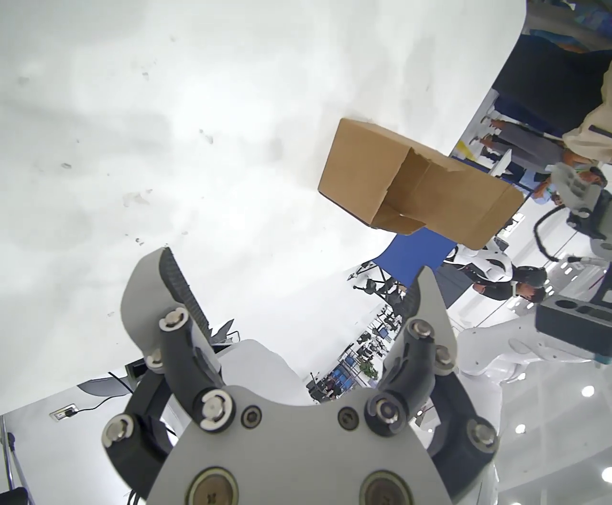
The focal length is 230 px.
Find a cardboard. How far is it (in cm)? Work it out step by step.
Location: (411, 181)
Edges: (328, 156), (498, 230)
Apparent size = sqrt((498 - 328)**2 + (230 - 156)**2) = 185 px
Real size ~ 20.2 cm
Distance = focal length * real size / apparent size = 230 * 20.2 / 185 = 25.1 cm
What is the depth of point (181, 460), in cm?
5.0
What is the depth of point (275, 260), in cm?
31.5
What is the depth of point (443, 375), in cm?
7.8
